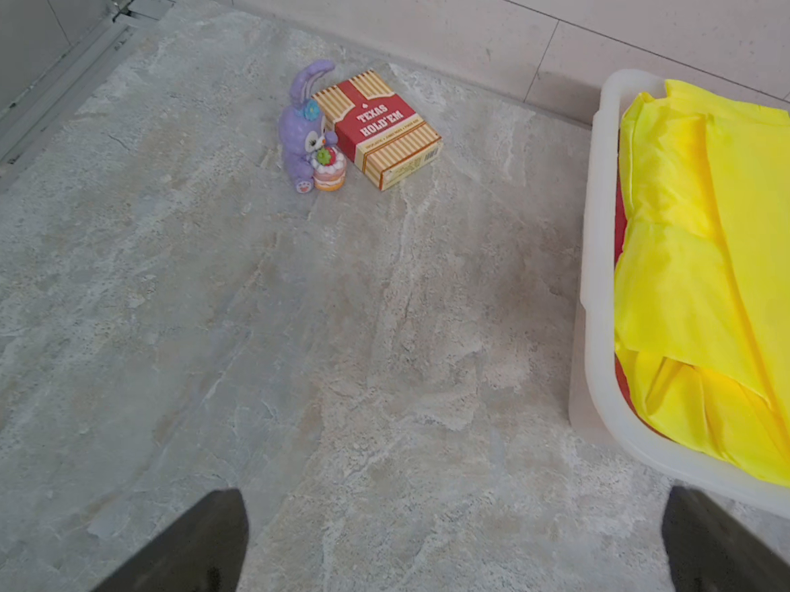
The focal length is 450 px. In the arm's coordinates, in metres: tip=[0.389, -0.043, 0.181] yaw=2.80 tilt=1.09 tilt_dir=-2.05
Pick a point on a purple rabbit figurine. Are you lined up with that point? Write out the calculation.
Purple rabbit figurine: at (303, 137)
Spot straight below the gripper: (377, 543)
Offset right in the image ≈ -0.077 m
Offset up in the image ≈ 0.210 m
Image right, in the arm's axes = (cos(yaw), sin(yaw)) = (cos(2.80), sin(2.80)) = (-0.942, 0.335)
Image up, in the arm's axes = (-sin(yaw), cos(yaw)) = (-0.335, -0.942)
Move = offset right × image right + offset up × image up = -0.077 × (-0.942, 0.335) + 0.210 × (-0.335, -0.942) = (0.002, -0.224) m
Target = tip + move = (0.389, -0.043) + (0.002, -0.224) = (0.391, -0.267) m
Length of the move = √(0.002² + (-0.224)²) = 0.224 m
Lined up (within 0.02 m)? 0.224 ≥ 0.02, so no
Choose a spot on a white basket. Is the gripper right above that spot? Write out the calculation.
White basket: at (599, 389)
Spot straight below the gripper: (377, 543)
Offset right in the image ≈ 0.080 m
Offset up in the image ≈ 0.050 m
Image right, in the arm's axes = (cos(yaw), sin(yaw)) = (cos(2.80), sin(2.80)) = (-0.942, 0.335)
Image up, in the arm's axes = (-sin(yaw), cos(yaw)) = (-0.335, -0.942)
Move = offset right × image right + offset up × image up = 0.080 × (-0.942, 0.335) + 0.050 × (-0.335, -0.942) = (-0.092, -0.020) m
Target = tip + move = (0.389, -0.043) + (-0.092, -0.020) = (0.297, -0.063) m
Length of the move = √((-0.092)² + (-0.020)²) = 0.094 m
Lined up (within 0.02 m)? 0.094 ≥ 0.02, so no
